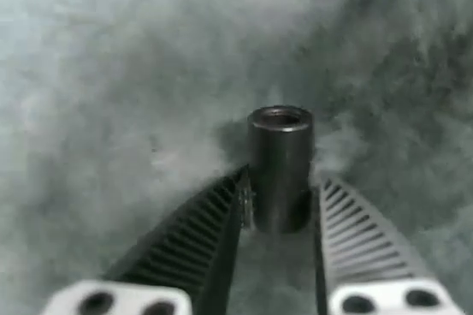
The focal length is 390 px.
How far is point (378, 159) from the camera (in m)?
0.13
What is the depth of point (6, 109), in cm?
15.4
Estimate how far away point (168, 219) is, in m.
0.10
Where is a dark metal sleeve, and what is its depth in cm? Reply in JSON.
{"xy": [280, 163], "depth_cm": 11.2}
